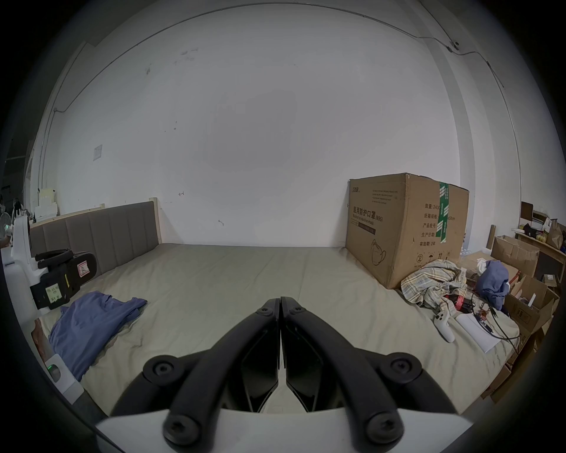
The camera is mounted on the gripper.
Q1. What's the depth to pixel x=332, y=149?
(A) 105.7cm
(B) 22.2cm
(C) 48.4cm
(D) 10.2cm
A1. A

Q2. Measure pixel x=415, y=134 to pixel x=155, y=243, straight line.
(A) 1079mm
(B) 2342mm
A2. B

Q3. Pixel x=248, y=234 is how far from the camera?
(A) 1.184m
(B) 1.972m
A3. A

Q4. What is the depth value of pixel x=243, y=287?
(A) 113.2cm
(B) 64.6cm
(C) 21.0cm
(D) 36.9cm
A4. B

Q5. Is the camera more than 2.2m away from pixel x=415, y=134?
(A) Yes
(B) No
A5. B

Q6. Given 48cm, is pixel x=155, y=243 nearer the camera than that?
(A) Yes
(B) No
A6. B

